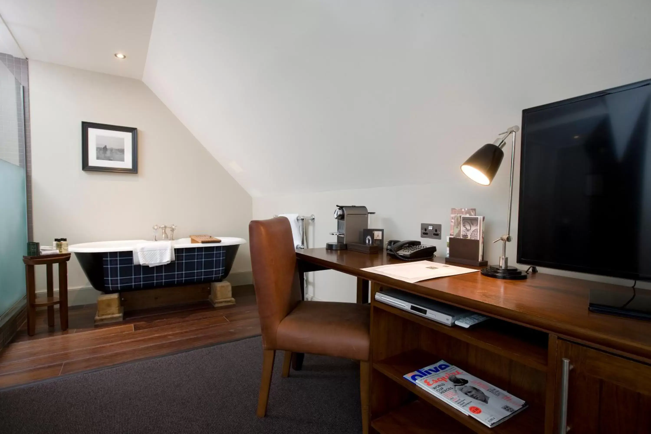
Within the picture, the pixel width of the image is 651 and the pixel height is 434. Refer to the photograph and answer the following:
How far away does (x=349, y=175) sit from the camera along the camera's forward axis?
8.13ft

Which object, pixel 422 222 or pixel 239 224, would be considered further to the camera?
pixel 239 224

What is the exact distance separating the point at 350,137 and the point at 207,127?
6.83 feet

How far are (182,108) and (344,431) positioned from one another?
344cm

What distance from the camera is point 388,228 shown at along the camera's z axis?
88.3 inches

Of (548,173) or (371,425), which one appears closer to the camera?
(548,173)

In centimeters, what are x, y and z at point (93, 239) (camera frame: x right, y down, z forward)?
(-248, 24, 350)

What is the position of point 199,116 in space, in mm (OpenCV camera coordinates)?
(-1346, -1067, 3486)

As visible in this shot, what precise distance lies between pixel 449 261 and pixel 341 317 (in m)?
0.60

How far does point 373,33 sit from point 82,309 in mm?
3647

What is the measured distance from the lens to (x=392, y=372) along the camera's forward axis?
1302 mm

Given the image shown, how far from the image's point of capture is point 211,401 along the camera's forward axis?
5.60ft

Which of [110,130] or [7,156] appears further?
[110,130]

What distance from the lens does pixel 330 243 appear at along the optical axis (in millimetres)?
2168

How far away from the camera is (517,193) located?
1.46 m

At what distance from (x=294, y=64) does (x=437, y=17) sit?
0.92 meters

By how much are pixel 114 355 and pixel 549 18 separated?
2.93m

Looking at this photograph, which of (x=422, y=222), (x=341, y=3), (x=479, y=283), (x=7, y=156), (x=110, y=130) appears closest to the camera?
(x=479, y=283)

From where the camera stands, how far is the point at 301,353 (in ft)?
6.79

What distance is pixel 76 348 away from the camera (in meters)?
2.34

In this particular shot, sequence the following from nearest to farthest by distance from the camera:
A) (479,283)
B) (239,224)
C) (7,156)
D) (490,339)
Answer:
(490,339) < (479,283) < (7,156) < (239,224)

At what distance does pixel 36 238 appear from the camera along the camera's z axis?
10.7 ft

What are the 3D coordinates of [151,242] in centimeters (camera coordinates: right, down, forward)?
(-168, 25, 315)
